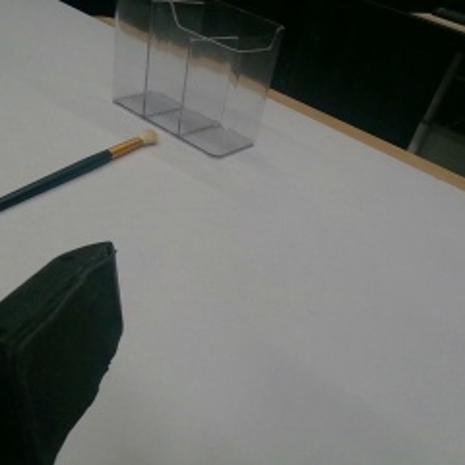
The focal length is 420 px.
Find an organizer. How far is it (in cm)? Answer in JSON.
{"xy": [196, 47], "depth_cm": 30.6}
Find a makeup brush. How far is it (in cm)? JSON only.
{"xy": [99, 159], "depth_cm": 28.7}
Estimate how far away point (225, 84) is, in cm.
30.5
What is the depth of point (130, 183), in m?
0.283
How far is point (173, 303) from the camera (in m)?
0.207
